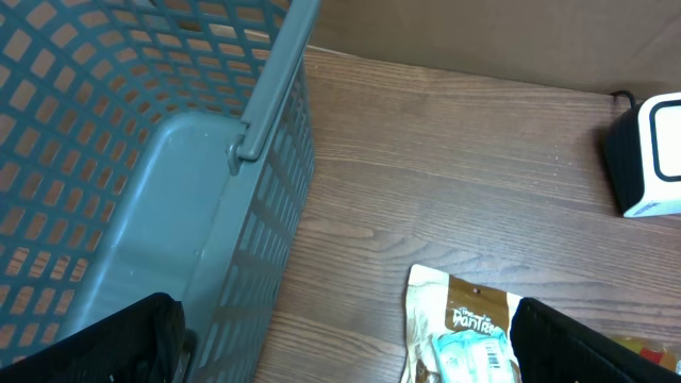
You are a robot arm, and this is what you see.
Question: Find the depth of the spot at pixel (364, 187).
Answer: The depth is 45.5 cm.

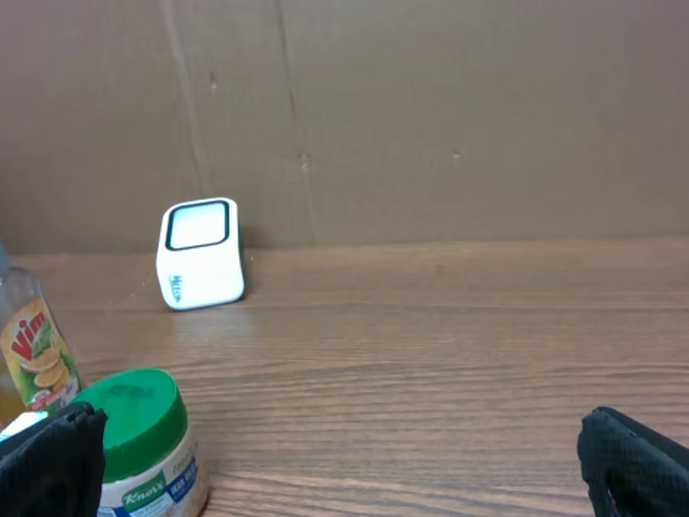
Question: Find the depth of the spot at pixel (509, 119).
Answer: The depth is 54.7 cm.

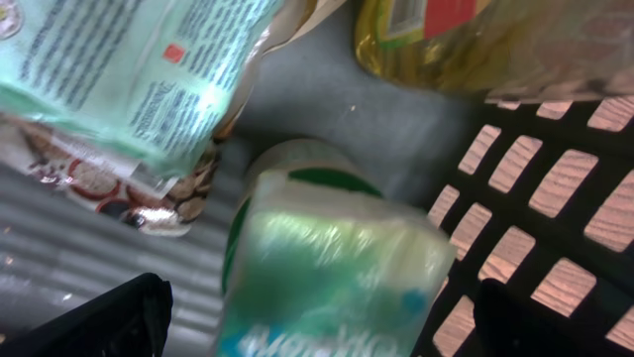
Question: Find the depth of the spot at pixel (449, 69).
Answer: The depth is 10.0 cm.

